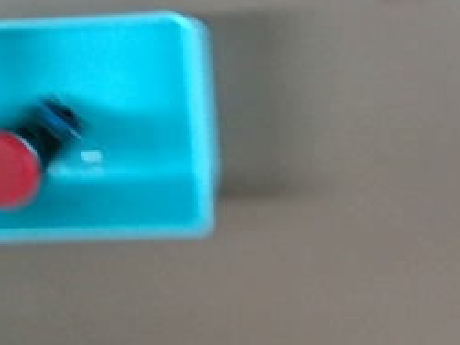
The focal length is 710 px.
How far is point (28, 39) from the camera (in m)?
0.400
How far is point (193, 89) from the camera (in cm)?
34.2
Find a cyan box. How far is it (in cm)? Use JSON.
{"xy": [140, 175], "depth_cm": 41.9}
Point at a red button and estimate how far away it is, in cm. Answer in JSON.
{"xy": [0, 173], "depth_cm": 34.2}
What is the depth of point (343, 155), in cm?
41.2
